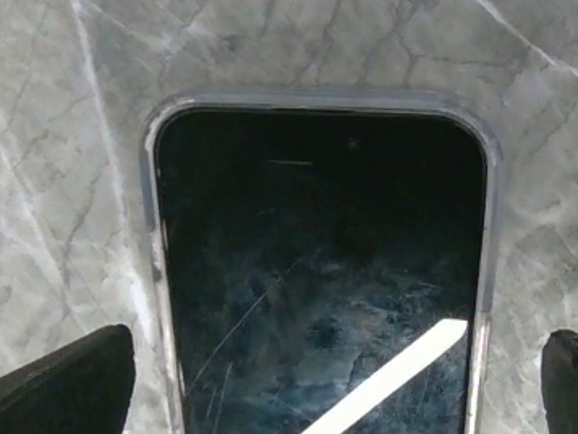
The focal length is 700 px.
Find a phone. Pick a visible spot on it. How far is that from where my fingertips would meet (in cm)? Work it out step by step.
Where the fingertips would meet: pixel (336, 341), depth: about 14.9 cm
Phone: pixel (319, 191), depth: about 14.8 cm
Forward = object depth - fingertip depth = 14.8 - 14.9 = -0.1 cm
Right of the fingertips: about -0.4 cm
Down from the fingertips: about -3.1 cm
Total distance = sqrt(forward^2 + right^2 + down^2) = sqrt((-0.1)^2 + (-0.4)^2 + (-3.1)^2) = 3.1 cm
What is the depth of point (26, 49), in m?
0.15
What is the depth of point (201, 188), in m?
0.15
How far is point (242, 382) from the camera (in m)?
0.17
